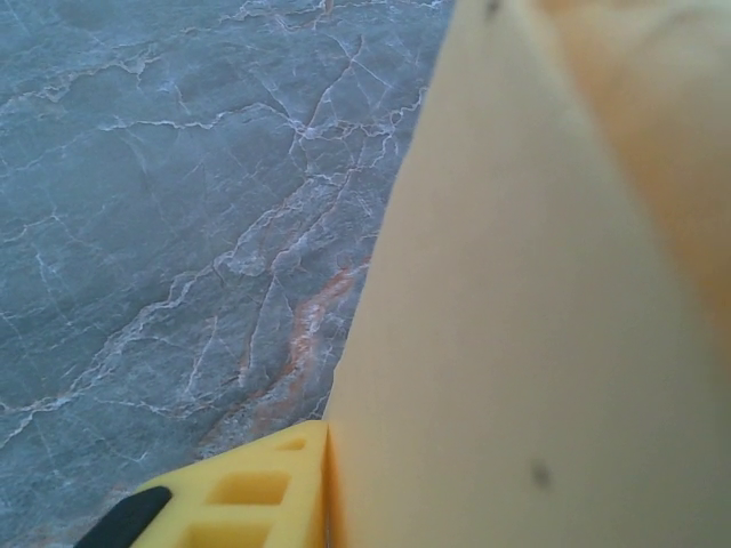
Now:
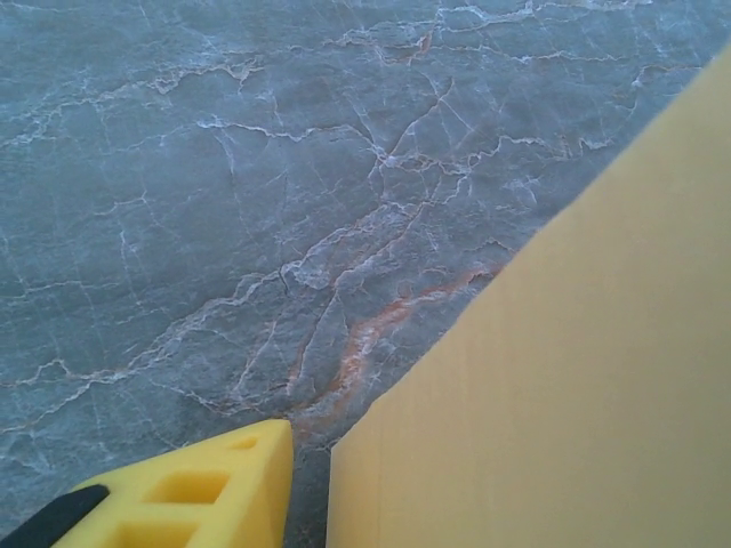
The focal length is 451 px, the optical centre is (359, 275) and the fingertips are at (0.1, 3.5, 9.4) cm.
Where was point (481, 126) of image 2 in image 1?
[398, 81]
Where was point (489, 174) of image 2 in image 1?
[413, 128]
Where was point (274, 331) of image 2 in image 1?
[217, 326]
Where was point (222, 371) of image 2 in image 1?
[169, 376]
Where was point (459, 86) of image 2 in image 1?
[370, 43]
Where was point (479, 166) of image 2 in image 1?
[402, 122]
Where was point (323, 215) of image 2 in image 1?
[248, 200]
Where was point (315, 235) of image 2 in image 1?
[244, 222]
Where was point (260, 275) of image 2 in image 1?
[193, 273]
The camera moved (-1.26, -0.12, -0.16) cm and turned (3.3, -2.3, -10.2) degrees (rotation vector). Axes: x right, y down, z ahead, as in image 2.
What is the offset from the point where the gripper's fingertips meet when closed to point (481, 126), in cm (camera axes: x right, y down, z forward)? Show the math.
Same point in image 1: (398, 81)
Lens distortion: small
Corrected for the turn = (398, 81) rotated by (-3.3, 2.3, 10.2) degrees = (446, 121)
Shift in x = 446 - 481 = -35 px
Pixels from centre = 446 - 359 = 87 px
Depth = (focal length × move right - pixels from centre × move ahead) / shift = (451 × (-1.26) - 87 × (-0.16)) / (-35) = (-568.26 - (-13.92)) / (-35) = -554.34 / (-35) = 15.8 cm
Right of the camera = (x - centre x) × depth / focal length = (481 - 359) × 15.8 / 451 = 4.3 cm
Down from the camera = (y - centre y) × depth / focal length = (126 - 275) × 15.8 / 451 = -5.2 cm
Offset = (right, down, depth) - fingertips = (4.3, -5.2, 15.8) - (0.1, 3.5, 9.4) = (4.2, -8.7, 6.4) cm
Between the fingers? no
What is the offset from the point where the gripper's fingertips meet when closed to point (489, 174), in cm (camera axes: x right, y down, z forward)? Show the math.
Same point in image 1: (413, 128)
Lens distortion: small
Corrected for the turn = (413, 128) rotated by (-3.3, 2.3, 10.2) degrees = (453, 169)
Shift in x = 453 - 489 = -36 px
Pixels from centre = 453 - 359 = 94 px
Depth = (focal length × move right - pixels from centre × move ahead) / shift = (451 × (-1.26) - 94 × (-0.16)) / (-36) = (-568.26 - (-15.04)) / (-36) = -553.22 / (-36) = 15.4 cm
Right of the camera = (x - centre x) × depth / focal length = (489 - 359) × 15.4 / 451 = 4.4 cm
Down from the camera = (y - centre y) × depth / focal length = (174 - 275) × 15.4 / 451 = -3.4 cm
Offset = (right, down, depth) - fingertips = (4.4, -3.4, 15.4) - (0.1, 3.5, 9.4) = (4.3, -6.9, 6.0) cm
Between the fingers? no
